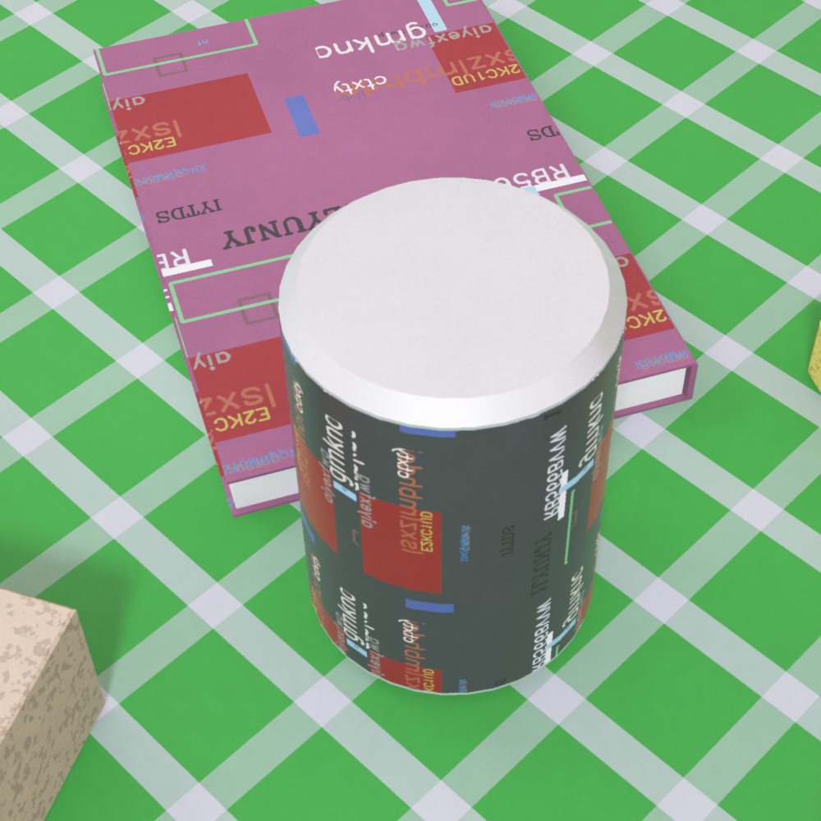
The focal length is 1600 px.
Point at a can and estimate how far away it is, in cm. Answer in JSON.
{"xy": [451, 427], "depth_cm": 31.6}
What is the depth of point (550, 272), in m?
0.338
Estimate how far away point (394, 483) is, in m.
0.333
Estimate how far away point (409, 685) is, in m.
0.393
